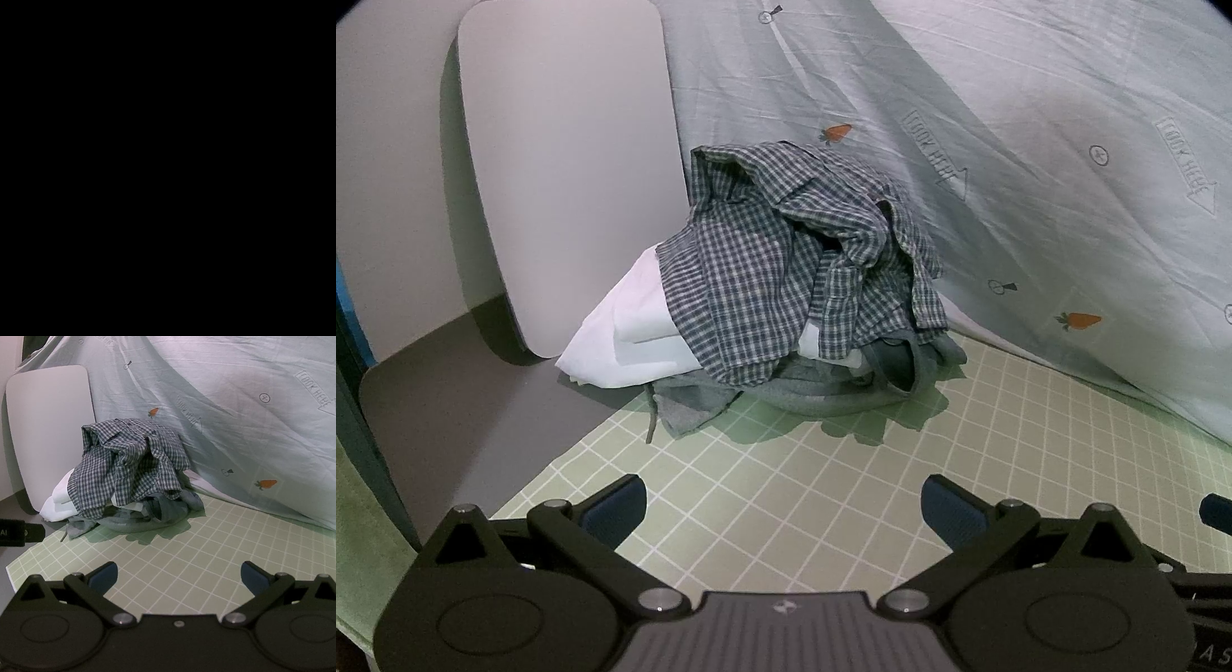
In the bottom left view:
Which is farther out, pixel (226, 447) or pixel (270, 603)? -> Probably pixel (226, 447).
Please report how much more distance separates the camera from the grey rounded panel at (47, 426) than from the crumpled blue-and-white checked shirt at (130, 465). In centimeters, please. -> By about 26.2cm.
how much deeper in the frame is the white garment at (58, 506) than the green checked mat at (202, 555)
In centimeters, please. -> Around 12.9cm deeper.
What's the front-to-back distance from pixel (31, 488) to pixel (79, 424), relative to the camera (centimeters)? -> 17.8cm, approximately.
What's the range from the camera to the grey garment at (145, 519) (centimeters)? -> That's 53.8cm.
Looking from the camera, how much further away is pixel (148, 374) than pixel (286, 513) (centimeters)? -> 14.1cm more distance.
